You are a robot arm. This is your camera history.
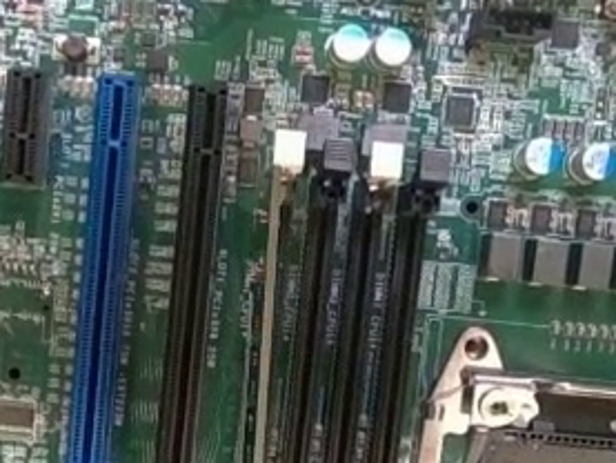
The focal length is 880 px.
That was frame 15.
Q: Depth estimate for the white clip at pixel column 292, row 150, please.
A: ~18.9 cm
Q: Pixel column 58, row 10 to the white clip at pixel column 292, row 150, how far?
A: ~6.4 cm
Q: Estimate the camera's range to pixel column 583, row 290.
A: ~21.4 cm
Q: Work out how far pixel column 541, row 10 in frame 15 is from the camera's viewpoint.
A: ~21.4 cm
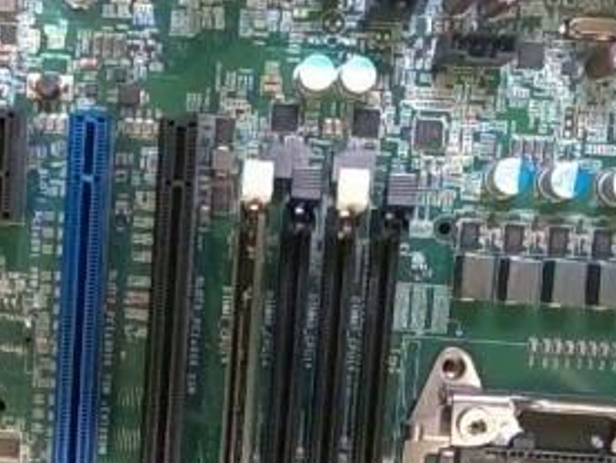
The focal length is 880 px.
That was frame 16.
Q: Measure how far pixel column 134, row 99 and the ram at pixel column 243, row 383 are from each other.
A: ~7.1 cm
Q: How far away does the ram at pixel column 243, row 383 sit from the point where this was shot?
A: ~20.4 cm
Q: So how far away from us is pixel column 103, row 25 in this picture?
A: ~20.5 cm
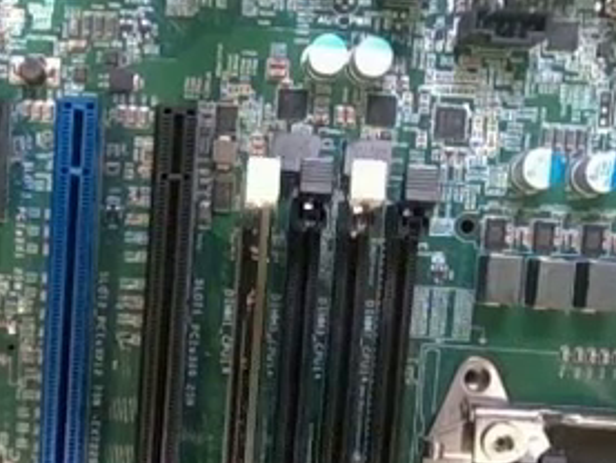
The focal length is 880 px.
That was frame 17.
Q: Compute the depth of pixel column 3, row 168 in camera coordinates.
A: ~18.0 cm
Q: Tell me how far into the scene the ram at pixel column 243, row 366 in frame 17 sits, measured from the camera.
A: ~18.6 cm
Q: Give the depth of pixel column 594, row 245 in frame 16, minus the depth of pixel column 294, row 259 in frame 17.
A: 3.0 cm
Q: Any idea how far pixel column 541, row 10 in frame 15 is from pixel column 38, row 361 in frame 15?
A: ~14.0 cm
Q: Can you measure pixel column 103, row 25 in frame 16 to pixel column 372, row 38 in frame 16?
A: ~6.2 cm
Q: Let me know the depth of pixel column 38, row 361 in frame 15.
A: ~19.8 cm
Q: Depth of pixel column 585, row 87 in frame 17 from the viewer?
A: ~19.8 cm
